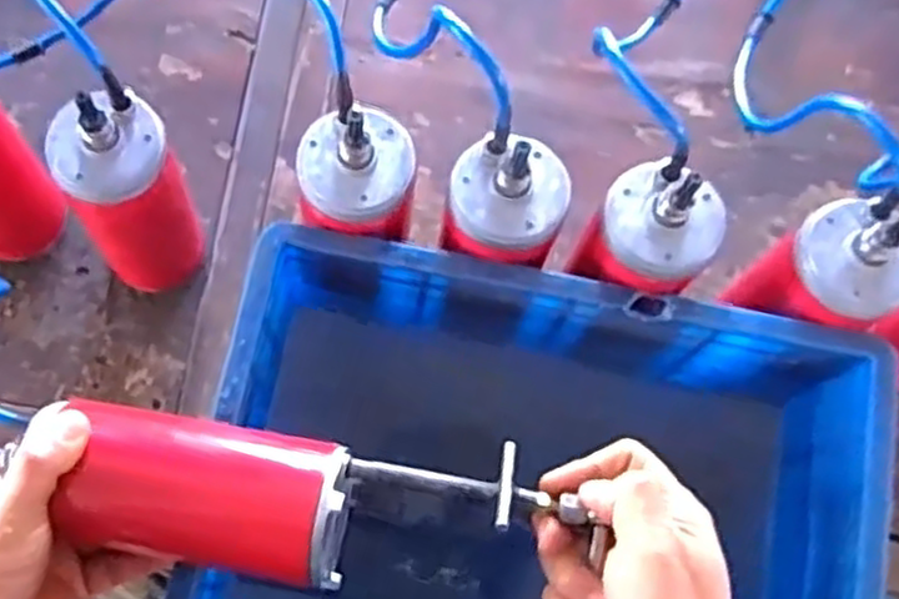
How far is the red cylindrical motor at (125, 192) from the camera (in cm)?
61.0
